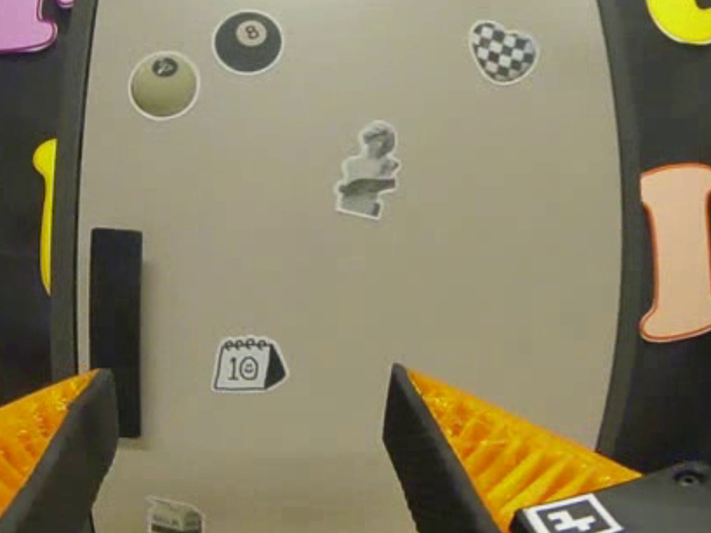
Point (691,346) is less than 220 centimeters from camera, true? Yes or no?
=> Yes.
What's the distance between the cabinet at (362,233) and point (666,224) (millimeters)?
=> 797
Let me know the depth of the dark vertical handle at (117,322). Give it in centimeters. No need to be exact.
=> 32
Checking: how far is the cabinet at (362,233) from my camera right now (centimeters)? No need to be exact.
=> 35
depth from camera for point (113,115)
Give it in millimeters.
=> 322
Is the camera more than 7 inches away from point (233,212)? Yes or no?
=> Yes.
